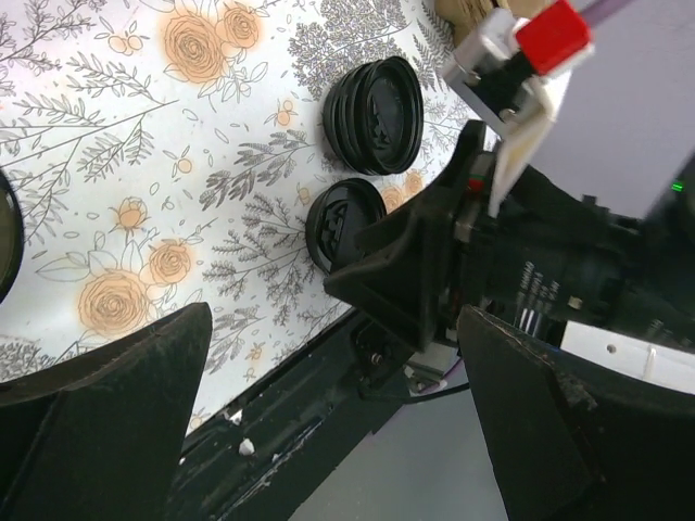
1. How far must the arm move sideways so the gripper is aligned with the lid at [351, 205] in mm? Roughly is fine. Just the number. Positive means right.
+11
2. In the approach direction, what's the distance between the fingertips and the lid at [351, 205] in mm? Roughly is fine. Just the number.
196
